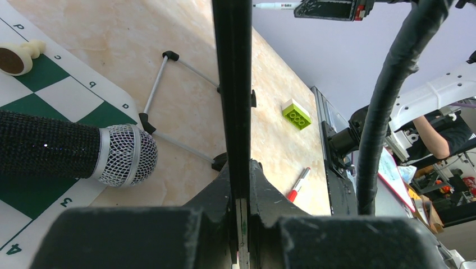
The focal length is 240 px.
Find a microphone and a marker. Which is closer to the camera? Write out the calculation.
Microphone: pixel (50, 148), depth: about 15.1 cm
Marker: pixel (298, 185), depth: about 41.3 cm
Comparison: 15.1 < 41.3
Answer: microphone
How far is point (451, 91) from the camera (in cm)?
50.3
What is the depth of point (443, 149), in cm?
140.3
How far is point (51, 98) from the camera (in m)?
0.203
